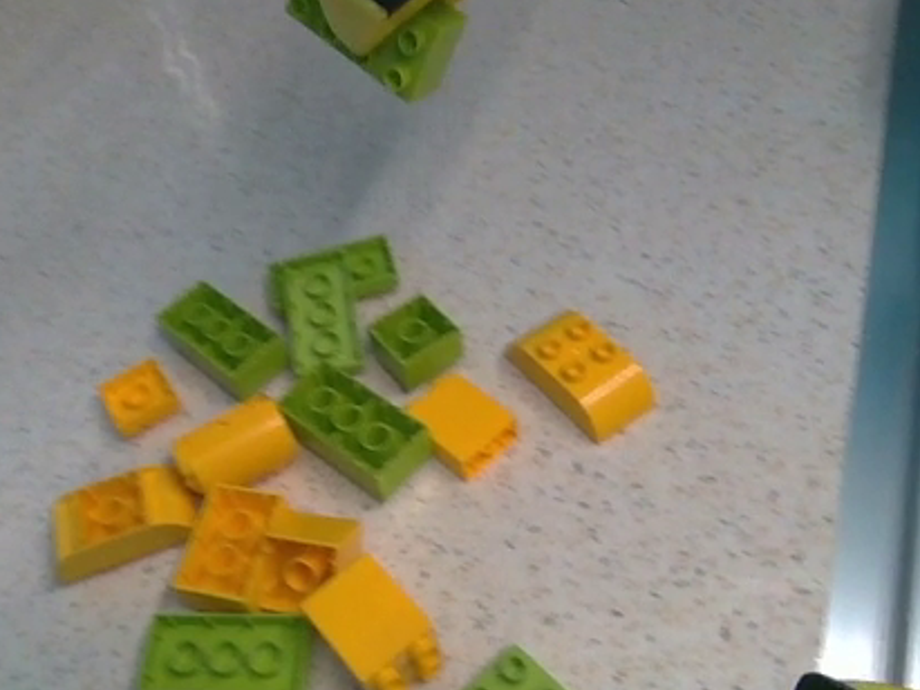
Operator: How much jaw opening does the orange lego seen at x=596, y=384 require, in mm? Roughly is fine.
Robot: 35 millimetres
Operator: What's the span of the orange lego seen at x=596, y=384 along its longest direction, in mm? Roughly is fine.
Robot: 56 millimetres
